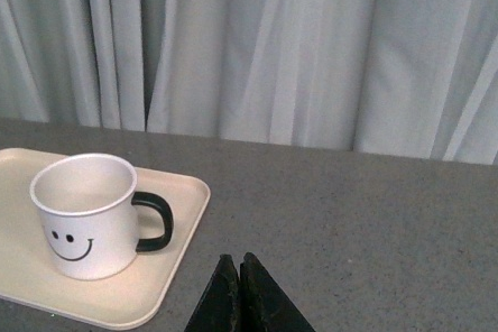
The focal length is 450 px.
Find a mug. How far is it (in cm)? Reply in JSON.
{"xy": [85, 195], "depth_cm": 44.3}
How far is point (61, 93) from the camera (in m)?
0.688
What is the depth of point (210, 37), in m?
0.579
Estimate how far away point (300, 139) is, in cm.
63.3
